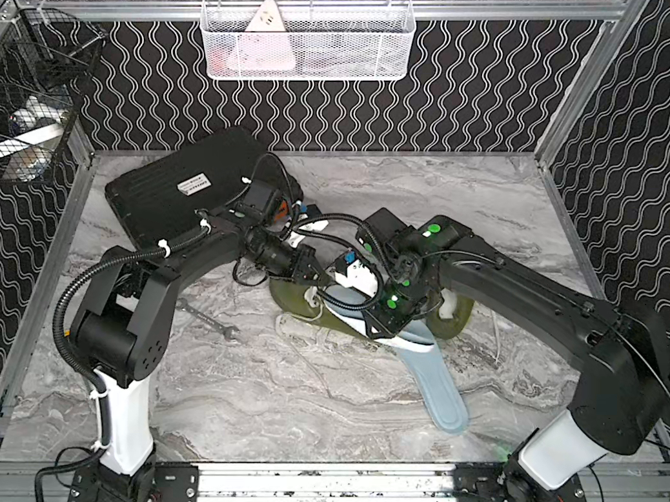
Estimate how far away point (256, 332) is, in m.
0.93
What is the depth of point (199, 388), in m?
0.87
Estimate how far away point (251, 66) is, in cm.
92.2
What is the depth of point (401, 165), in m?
1.22
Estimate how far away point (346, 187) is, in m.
1.17
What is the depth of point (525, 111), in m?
1.17
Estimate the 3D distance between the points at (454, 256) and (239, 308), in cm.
51.5
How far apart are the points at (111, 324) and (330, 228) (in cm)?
45.0
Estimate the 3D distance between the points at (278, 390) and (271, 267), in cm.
23.3
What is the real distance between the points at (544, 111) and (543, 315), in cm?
84.4
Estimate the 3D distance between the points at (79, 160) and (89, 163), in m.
0.03
